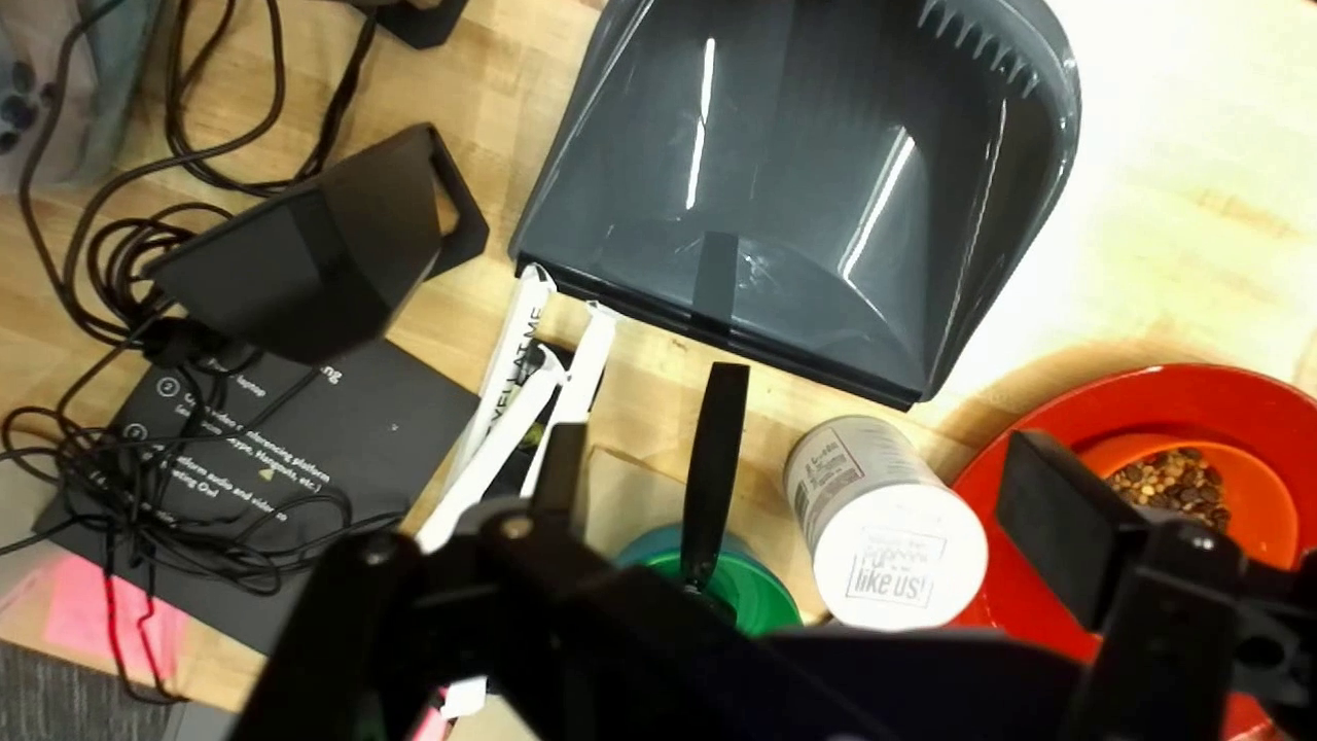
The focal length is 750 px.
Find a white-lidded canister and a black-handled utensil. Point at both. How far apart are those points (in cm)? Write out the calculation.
White-lidded canister: at (889, 555), depth ≈ 34.1 cm
Black-handled utensil: at (716, 464), depth ≈ 33.4 cm
Gap across the image ≈ 8.9 cm
Depth gap = 34.1 - 33.4 = 0.7 cm
Distance = √(gap across the image² + depth gap²) = √(8.9² + 0.7²) = 8.9 cm
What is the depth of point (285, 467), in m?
0.391
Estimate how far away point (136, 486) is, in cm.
36.9
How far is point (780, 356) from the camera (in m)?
0.403
